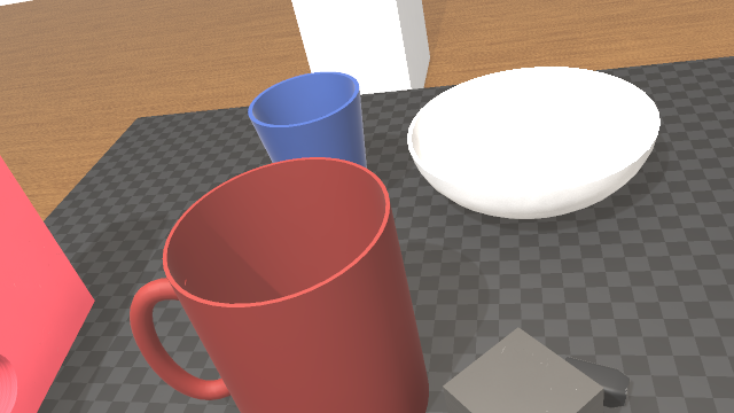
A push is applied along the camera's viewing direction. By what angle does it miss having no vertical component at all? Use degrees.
36
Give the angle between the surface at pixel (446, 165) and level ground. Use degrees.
41
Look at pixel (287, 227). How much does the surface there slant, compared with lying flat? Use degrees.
90
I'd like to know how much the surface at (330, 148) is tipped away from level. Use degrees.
83
